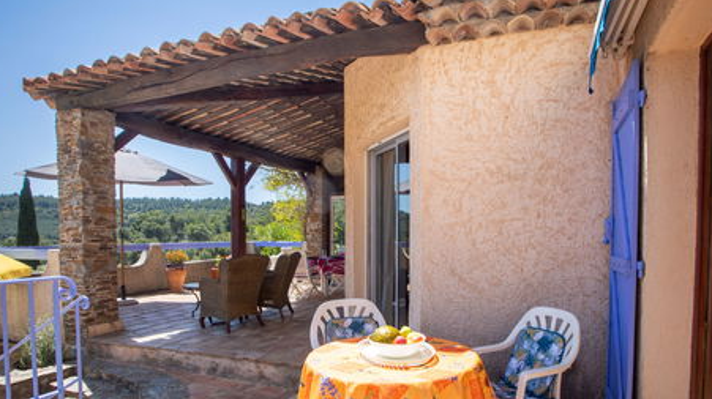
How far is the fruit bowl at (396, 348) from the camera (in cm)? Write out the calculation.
Endpoints: (362, 347), (424, 349)
Actual size ≈ 30.1 cm
Size in pixels = √((424 - 362)² + (349 - 347)²) = 62 px
Focal length ≈ 420 px
Distance from the camera = focal length · actual size / size in pixels = 420 · 30.1 / 62 = 203.9 cm
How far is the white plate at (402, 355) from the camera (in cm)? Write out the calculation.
Endpoints: (360, 353), (435, 354)
Actual size ≈ 36.9 cm
Size in pixels = √((435 - 360)² + (354 - 353)²) = 75 px
Distance from the camera = focal length · actual size / size in pixels = 420 · 36.9 / 75 = 206.6 cm
